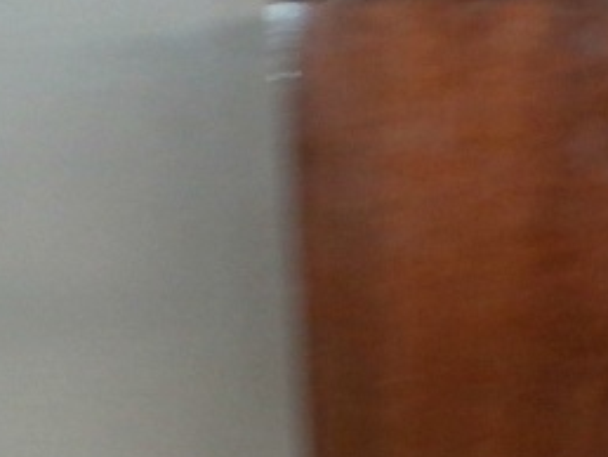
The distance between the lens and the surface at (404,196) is 0.349 meters.
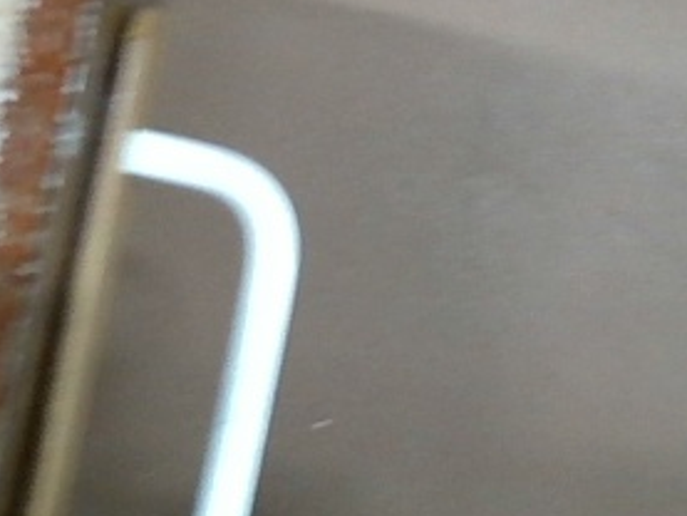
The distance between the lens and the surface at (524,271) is 0.309 meters.
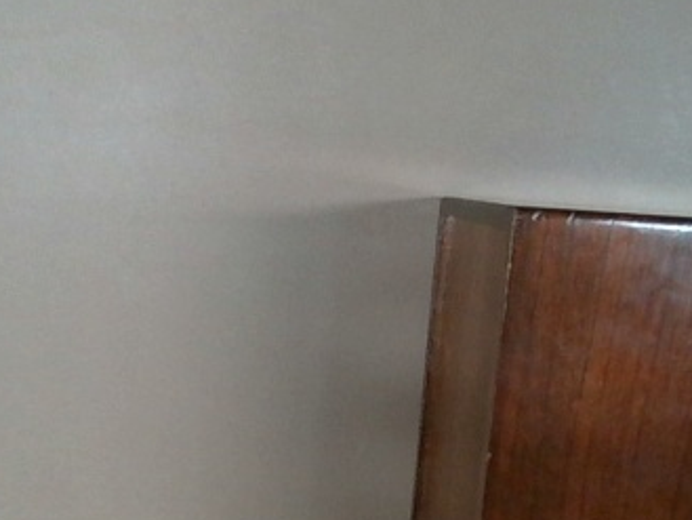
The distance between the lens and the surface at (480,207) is 0.435 meters.
